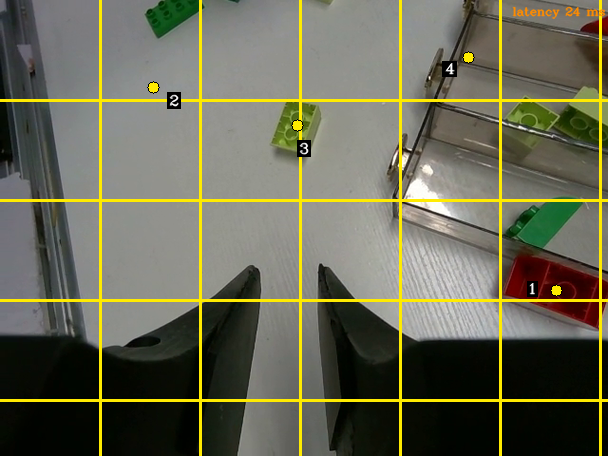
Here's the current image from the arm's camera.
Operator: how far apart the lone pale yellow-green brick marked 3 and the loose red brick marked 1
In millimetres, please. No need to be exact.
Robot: 242
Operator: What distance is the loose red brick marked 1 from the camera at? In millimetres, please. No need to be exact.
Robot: 251
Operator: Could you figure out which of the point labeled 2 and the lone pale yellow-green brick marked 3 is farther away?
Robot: point labeled 2
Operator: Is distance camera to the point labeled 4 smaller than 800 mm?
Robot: yes
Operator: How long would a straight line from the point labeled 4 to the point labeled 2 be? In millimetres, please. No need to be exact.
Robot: 325
